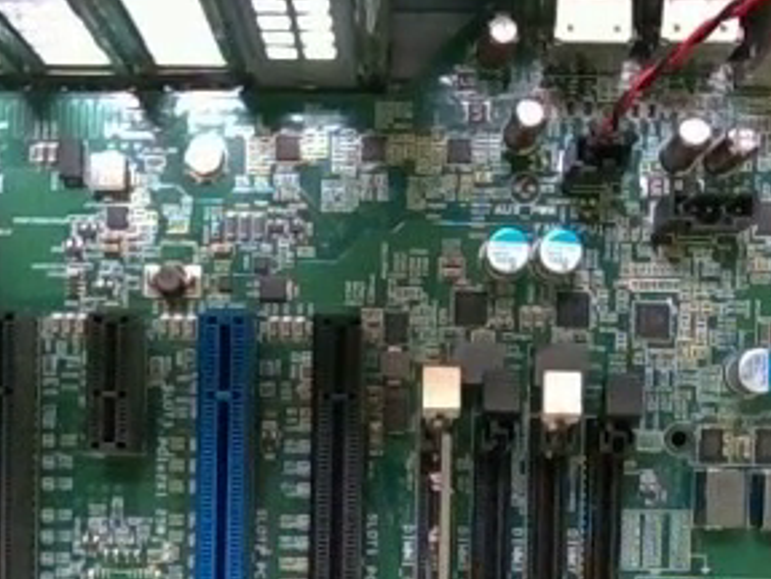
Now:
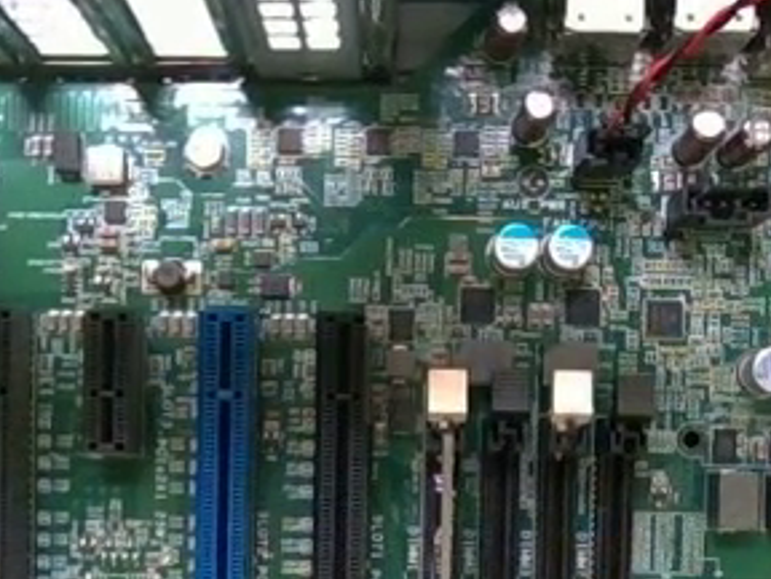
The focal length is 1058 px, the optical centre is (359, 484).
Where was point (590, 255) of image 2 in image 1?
[580, 259]
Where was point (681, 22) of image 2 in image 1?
[667, 33]
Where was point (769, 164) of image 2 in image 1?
[754, 171]
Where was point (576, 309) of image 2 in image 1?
[566, 312]
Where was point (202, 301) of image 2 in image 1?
[201, 304]
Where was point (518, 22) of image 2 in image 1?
[509, 33]
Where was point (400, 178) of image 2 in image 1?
[394, 184]
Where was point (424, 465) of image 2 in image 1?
[419, 463]
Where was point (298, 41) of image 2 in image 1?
[295, 52]
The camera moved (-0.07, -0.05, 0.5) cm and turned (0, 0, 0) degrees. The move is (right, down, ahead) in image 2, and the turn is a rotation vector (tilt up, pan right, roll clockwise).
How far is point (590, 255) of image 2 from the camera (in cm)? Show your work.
Match in image 1: (580, 259)
Lens distortion: small
With the camera's turn undone = (580, 259) rotated by (0, 0, 0) degrees = (580, 259)
Shift in x = 580 - 590 = -10 px
Pixels from centre = 580 - 359 = 221 px
Depth = (focal length · move right - pixels from centre · move ahead) / shift = (1058 · (-0.07) - 221 · 0.5) / (-10) = (-74.06 - 110.5) / (-10) = -184.56 / (-10) = 18.5 cm
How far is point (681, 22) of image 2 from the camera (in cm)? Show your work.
Match in image 1: (667, 33)
Lens distortion: small
With the camera's turn undone = (667, 33) rotated by (0, 0, 0) degrees = (667, 33)
Shift in x = 667 - 681 = -14 px
Pixels from centre = 667 - 359 = 308 px
Depth = (focal length · move right - pixels from centre · move ahead) / shift = (1058 · (-0.07) - 308 · 0.5) / (-14) = (-74.06 - 154) / (-14) = -228.06 / (-14) = 16.3 cm
